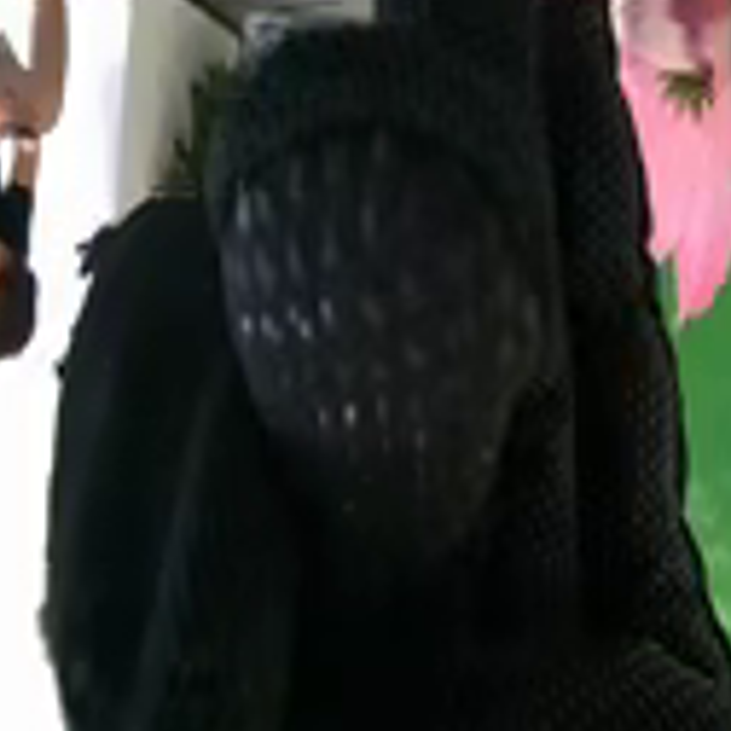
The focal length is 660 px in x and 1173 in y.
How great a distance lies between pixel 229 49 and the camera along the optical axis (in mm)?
3147

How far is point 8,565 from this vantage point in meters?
2.64

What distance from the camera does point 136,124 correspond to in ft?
9.12

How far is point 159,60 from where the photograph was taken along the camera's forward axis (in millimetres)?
2844

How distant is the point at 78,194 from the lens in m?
2.79
